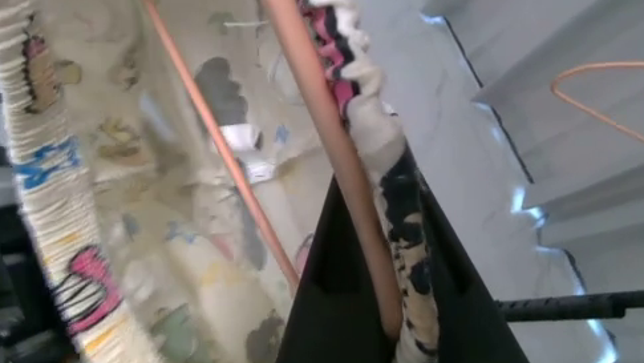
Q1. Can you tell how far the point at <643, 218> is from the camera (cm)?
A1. 113.7 centimetres

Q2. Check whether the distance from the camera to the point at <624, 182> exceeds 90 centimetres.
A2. Yes

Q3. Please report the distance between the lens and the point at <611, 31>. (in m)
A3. 1.132 metres

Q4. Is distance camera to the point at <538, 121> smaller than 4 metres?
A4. Yes

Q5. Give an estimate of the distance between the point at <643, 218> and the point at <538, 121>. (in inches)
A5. 17.9 inches

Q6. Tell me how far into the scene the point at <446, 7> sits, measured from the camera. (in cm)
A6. 156.0 centimetres

